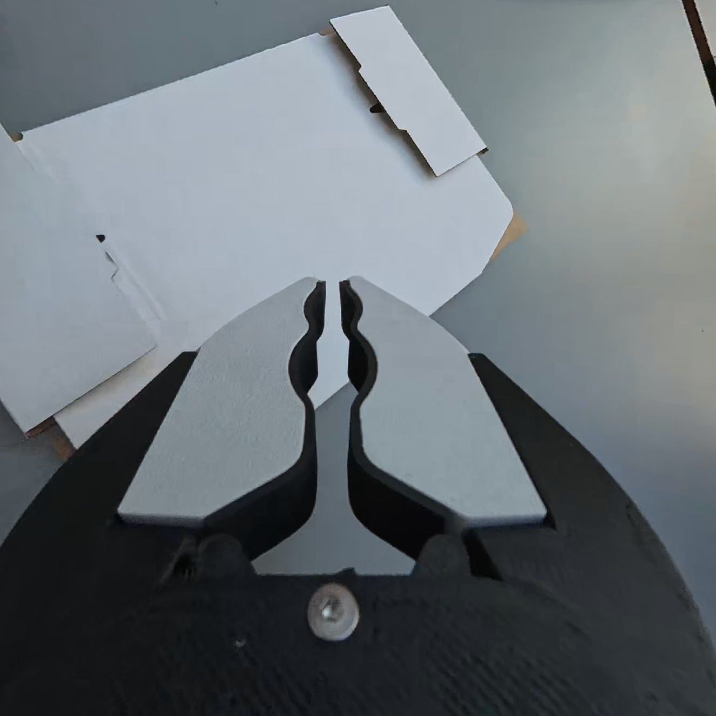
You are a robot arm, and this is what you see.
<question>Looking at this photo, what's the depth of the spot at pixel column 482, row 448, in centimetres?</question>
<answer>~7.8 centimetres</answer>
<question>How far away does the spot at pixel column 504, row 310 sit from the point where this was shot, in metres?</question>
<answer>~0.243 metres</answer>
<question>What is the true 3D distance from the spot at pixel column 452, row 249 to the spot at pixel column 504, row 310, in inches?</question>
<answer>~1.8 inches</answer>
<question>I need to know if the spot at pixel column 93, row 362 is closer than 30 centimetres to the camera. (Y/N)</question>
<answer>Y</answer>
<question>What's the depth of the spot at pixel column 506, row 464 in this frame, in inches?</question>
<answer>~3.0 inches</answer>
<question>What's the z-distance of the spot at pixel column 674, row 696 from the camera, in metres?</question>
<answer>~0.053 metres</answer>
